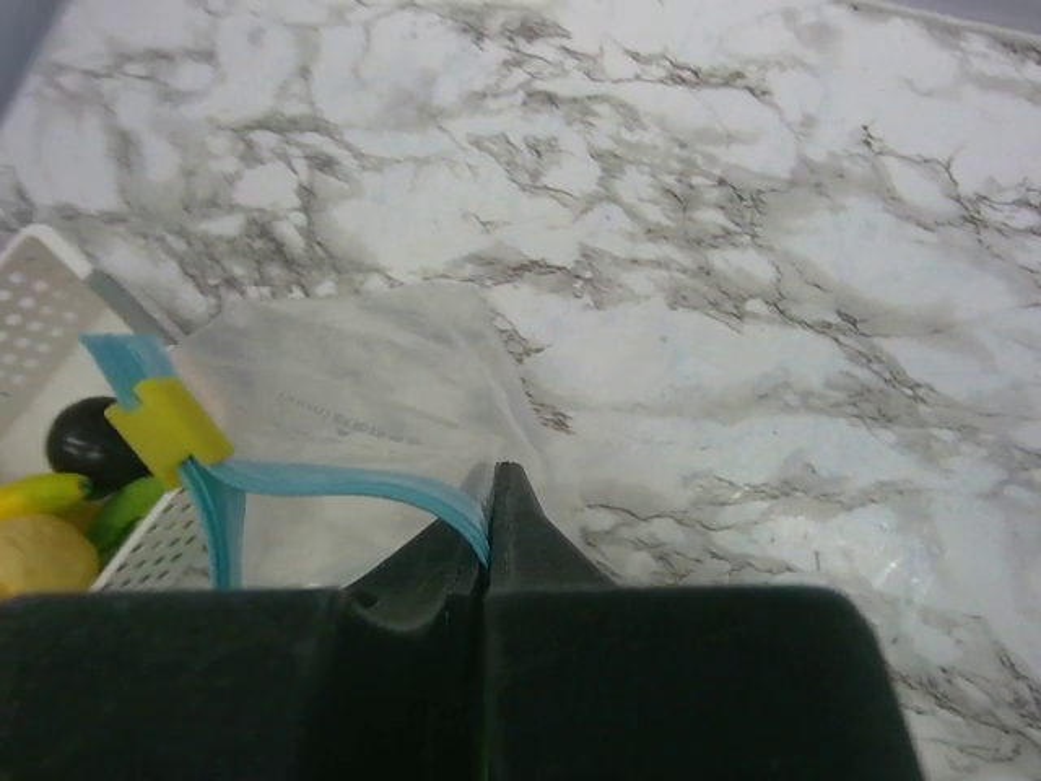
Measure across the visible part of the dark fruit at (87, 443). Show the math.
Actual size ≈ 6.0 cm
Edges: (70, 405), (109, 491)
Size in the image = √((109 - 70)² + (491 - 405)²) = 94 px
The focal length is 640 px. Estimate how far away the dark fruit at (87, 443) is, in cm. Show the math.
Depth = focal length · actual size / size in the image = 640 · 6.0 / 94 = 40.9 cm
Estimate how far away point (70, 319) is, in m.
0.468
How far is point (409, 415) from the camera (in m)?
0.427
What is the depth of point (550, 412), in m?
0.405
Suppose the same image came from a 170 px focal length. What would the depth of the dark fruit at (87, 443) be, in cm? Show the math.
Depth = focal length · actual size / size in the image = 170 · 6.0 / 94 = 10.9 cm
